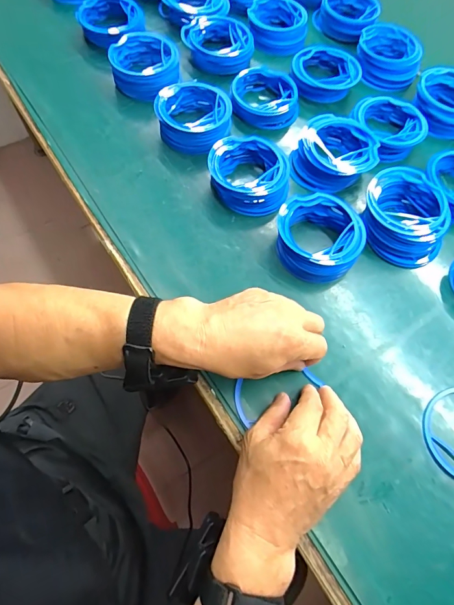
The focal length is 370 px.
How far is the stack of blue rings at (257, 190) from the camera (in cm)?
47.7
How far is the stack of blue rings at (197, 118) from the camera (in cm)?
50.9
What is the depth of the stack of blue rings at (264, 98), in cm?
54.7
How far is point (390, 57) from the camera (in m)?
0.574
